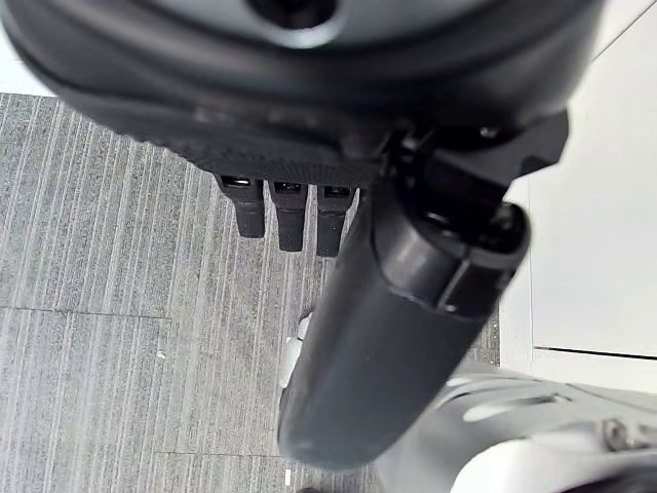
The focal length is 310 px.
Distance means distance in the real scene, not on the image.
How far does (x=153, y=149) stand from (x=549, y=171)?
0.777 m

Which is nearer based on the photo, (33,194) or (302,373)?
(302,373)

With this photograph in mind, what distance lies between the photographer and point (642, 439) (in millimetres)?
82

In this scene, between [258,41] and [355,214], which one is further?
[355,214]

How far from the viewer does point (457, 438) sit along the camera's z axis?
0.310ft

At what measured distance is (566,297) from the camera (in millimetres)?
514

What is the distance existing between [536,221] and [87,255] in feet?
2.846

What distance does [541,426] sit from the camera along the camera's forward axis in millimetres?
86

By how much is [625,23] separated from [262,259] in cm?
66.6

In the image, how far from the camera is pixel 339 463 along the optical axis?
0.284ft

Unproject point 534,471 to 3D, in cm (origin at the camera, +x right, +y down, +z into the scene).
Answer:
(4.8, 5.4, 7.8)

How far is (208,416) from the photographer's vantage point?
1.889 feet

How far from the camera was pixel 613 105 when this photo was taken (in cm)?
43.9

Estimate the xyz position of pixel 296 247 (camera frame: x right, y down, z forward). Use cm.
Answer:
(-2.6, -0.6, 17.1)

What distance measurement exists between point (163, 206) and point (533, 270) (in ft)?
2.422

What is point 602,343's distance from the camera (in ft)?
1.436

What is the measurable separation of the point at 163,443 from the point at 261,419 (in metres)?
0.177

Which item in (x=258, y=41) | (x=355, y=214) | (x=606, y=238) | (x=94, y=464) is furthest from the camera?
(x=94, y=464)

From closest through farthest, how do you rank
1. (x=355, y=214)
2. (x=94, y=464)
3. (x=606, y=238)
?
1. (x=355, y=214)
2. (x=606, y=238)
3. (x=94, y=464)

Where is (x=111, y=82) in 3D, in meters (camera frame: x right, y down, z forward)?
(-0.035, -0.026, 0.047)

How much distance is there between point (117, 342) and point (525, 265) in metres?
0.801

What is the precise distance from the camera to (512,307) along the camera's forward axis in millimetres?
634

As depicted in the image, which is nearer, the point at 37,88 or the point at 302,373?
the point at 302,373
